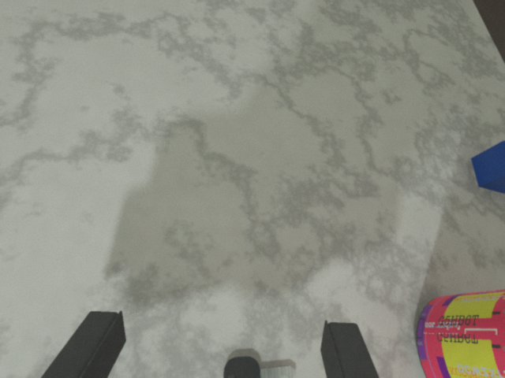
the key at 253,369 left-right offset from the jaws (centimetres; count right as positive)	1.2
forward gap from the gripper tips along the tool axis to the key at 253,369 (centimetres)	1.4
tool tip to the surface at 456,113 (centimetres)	30.0
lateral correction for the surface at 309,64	right
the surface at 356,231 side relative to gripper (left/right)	right
